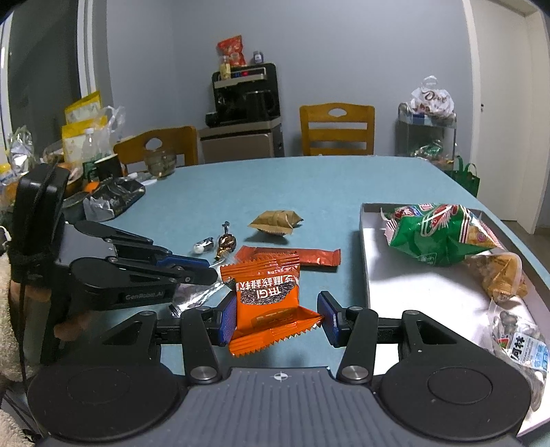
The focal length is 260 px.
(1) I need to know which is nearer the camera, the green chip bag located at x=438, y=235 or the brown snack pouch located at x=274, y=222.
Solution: the green chip bag
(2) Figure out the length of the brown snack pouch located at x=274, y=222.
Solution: 6.9 centimeters.
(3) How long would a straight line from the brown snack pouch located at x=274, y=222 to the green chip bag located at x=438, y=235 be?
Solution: Around 21.4 centimeters.
